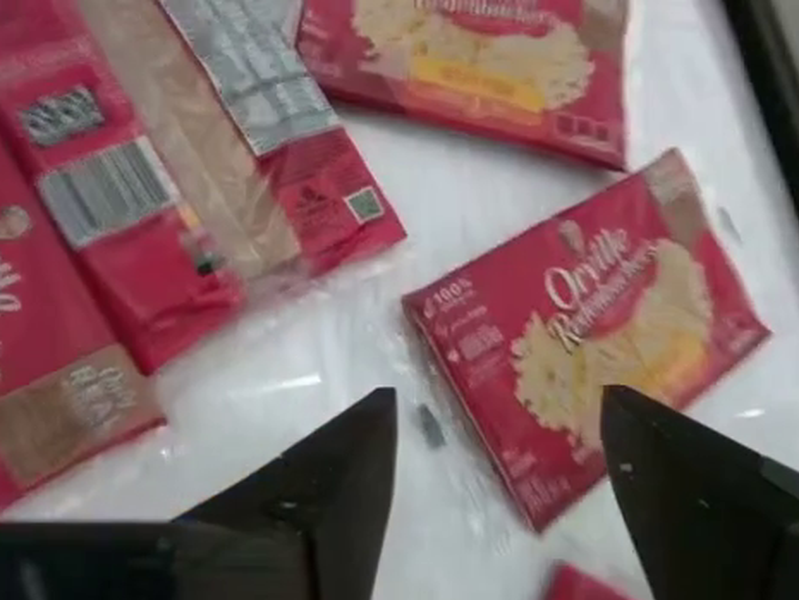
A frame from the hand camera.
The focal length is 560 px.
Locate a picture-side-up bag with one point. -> (597, 336)
